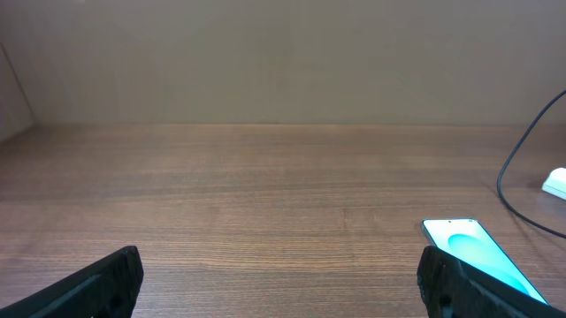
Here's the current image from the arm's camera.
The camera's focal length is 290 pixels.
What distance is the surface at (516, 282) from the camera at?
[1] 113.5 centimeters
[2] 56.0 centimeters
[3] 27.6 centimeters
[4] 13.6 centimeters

3

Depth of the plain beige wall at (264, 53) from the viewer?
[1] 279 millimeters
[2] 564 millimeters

2

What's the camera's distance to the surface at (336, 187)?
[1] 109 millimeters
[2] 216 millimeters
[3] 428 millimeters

3

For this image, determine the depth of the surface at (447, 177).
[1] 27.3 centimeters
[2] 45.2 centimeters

2

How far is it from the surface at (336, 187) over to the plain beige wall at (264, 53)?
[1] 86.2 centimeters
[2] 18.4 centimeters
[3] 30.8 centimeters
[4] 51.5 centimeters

3

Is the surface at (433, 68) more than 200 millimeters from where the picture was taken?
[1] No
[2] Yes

2

